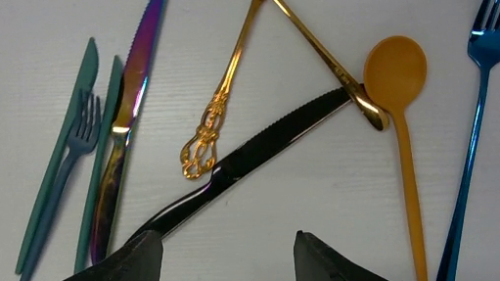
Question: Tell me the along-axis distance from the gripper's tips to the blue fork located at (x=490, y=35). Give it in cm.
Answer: 14.7

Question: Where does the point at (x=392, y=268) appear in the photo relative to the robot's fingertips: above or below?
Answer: below

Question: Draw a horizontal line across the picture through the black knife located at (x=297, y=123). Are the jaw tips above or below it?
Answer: below

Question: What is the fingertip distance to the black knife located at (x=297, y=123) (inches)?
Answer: 5.4

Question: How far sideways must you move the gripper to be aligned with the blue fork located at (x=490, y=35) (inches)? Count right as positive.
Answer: +6.5

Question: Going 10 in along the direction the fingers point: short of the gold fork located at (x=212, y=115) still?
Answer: no

